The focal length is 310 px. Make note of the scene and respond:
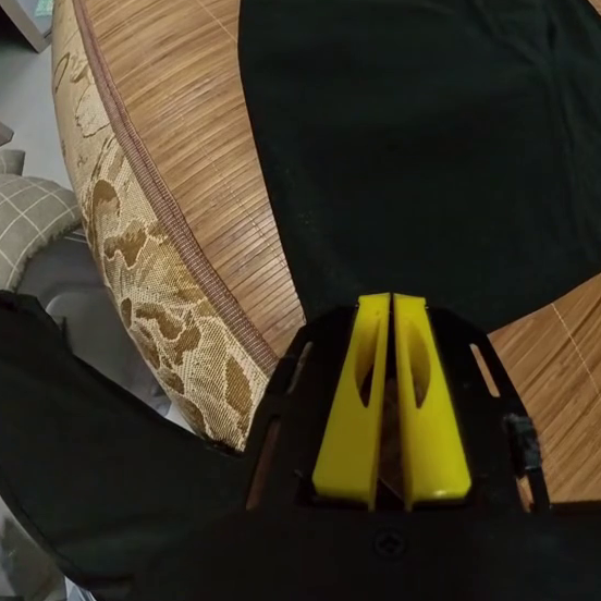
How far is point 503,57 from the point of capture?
0.28m

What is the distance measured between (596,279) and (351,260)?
1.056ft

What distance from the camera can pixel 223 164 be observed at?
30.3 centimetres

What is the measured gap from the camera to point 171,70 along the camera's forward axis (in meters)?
0.32

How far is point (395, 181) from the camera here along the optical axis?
0.946 feet

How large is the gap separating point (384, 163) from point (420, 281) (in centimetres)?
12.8

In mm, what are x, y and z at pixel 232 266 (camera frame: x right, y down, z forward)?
(-65, -32, 295)

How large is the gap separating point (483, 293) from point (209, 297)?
0.901 ft

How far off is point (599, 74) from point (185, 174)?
669 millimetres

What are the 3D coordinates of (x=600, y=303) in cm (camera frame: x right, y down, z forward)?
(37.4, 0.2, 26.2)

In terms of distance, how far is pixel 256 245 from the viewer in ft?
0.96

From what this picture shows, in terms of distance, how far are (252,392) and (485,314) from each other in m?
0.25

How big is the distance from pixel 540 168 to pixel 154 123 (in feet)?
1.52

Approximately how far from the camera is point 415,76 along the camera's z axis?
293mm

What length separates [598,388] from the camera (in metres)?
0.25

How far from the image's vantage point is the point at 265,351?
0.29 meters

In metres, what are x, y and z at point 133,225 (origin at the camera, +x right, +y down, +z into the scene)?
(-0.188, -0.079, 0.319)

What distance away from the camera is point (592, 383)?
256 mm
